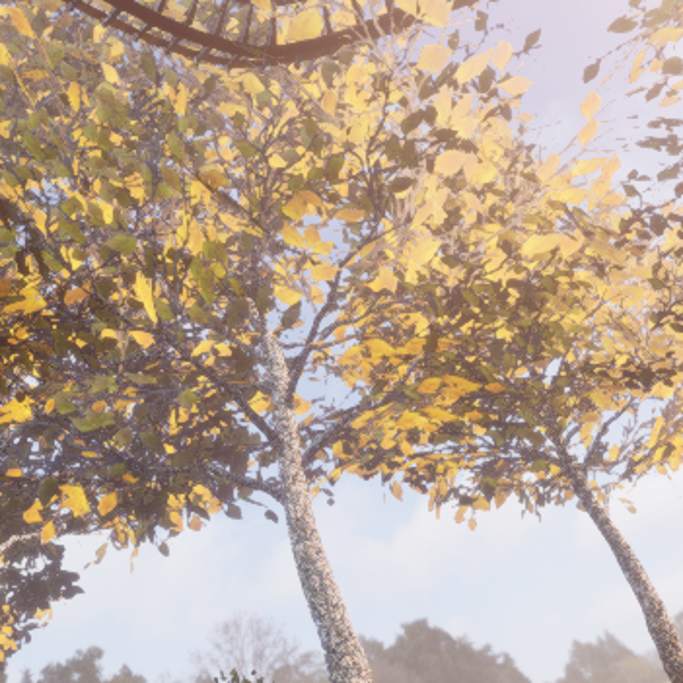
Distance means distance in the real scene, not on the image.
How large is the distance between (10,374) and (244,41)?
36.6 ft

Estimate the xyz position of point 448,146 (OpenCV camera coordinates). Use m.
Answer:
(3.23, -6.09, 19.35)

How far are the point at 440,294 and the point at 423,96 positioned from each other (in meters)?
6.28

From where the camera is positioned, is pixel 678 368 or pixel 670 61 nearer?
pixel 670 61

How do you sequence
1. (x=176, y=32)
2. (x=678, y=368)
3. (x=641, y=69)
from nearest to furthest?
(x=176, y=32)
(x=641, y=69)
(x=678, y=368)

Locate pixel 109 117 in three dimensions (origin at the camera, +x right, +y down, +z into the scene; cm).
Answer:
(-632, -614, 1565)

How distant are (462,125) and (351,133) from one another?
3.50m

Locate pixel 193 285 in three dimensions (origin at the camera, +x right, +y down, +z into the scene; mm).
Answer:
(-4480, -1741, 18247)

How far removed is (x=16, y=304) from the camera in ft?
55.2

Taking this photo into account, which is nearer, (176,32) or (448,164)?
(176,32)

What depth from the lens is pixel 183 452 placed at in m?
28.0

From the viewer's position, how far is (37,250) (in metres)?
16.6

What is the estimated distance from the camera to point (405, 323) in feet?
88.9

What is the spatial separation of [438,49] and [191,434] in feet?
66.5

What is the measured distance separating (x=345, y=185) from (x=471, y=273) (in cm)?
1248

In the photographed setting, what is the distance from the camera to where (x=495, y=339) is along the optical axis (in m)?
23.9

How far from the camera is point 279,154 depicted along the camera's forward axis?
23.3m

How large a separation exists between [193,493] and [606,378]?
63.4 ft

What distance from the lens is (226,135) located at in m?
25.0

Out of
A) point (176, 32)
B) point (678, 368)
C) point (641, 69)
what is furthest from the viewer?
point (678, 368)

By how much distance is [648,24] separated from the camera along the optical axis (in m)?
18.2

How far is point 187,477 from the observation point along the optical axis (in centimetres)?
2722

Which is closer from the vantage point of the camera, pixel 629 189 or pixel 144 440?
pixel 629 189
